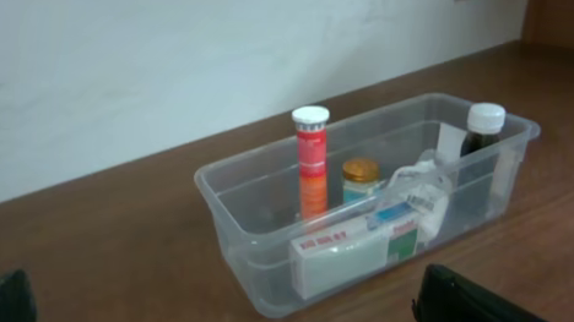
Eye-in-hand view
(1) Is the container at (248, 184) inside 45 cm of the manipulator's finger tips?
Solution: Yes
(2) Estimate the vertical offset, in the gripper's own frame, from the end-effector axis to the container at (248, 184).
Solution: Down by 14.6 cm
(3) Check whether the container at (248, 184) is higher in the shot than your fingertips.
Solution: Yes
